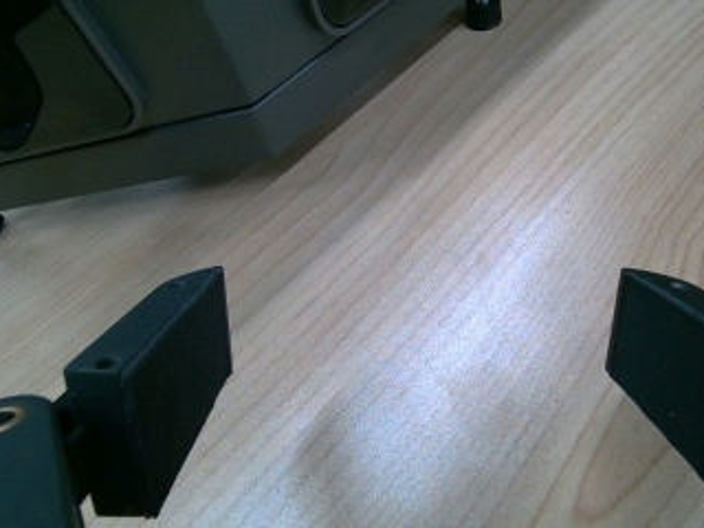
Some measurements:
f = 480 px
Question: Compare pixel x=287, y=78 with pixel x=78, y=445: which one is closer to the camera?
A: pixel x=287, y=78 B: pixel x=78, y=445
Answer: B

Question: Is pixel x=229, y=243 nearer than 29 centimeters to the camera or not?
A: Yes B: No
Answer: A

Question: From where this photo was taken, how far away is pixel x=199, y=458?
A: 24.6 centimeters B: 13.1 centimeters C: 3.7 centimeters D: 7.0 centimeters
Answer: B

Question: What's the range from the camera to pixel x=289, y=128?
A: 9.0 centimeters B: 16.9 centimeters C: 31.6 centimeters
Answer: B

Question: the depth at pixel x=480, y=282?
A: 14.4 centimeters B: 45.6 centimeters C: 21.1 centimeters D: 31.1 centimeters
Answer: A

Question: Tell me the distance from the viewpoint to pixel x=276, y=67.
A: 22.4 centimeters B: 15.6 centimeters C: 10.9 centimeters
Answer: B

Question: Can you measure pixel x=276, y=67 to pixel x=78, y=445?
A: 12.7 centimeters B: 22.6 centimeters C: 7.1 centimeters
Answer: A

